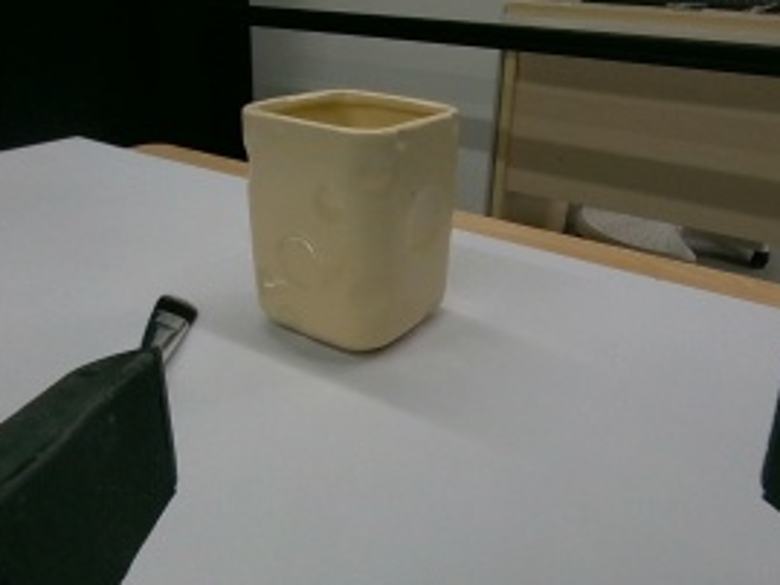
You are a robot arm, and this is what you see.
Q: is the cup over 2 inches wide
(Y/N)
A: Y
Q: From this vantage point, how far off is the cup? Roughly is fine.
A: around 10 inches
